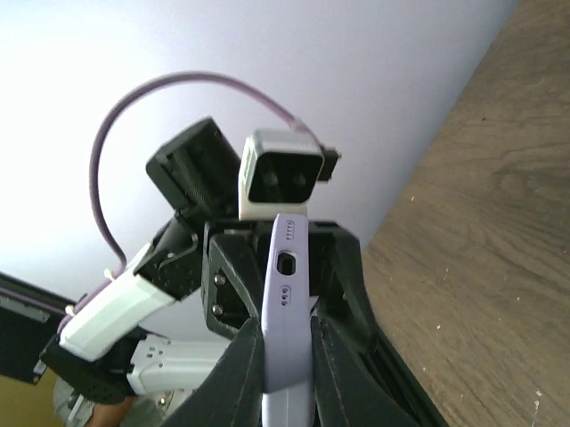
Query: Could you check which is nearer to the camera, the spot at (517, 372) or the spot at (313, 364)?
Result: The spot at (313, 364).
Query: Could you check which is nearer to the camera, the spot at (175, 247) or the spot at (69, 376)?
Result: The spot at (175, 247).
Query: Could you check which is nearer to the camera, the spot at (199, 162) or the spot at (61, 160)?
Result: The spot at (199, 162).
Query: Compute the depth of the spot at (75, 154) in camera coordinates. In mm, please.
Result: 653 mm.
